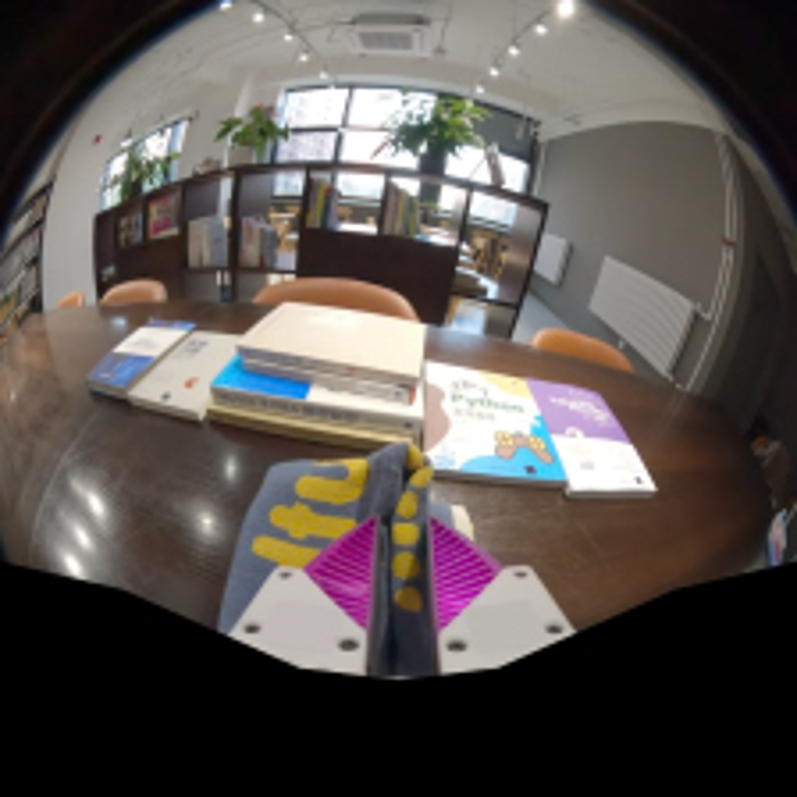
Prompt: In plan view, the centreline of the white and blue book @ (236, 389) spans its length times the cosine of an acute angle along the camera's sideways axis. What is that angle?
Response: roughly 6 degrees

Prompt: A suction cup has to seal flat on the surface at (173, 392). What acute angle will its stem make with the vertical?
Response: roughly 0 degrees

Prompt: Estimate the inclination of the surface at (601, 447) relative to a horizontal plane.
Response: roughly 1 degree

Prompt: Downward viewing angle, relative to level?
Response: roughly 36 degrees

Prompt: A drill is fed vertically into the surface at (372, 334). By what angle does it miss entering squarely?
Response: roughly 2 degrees

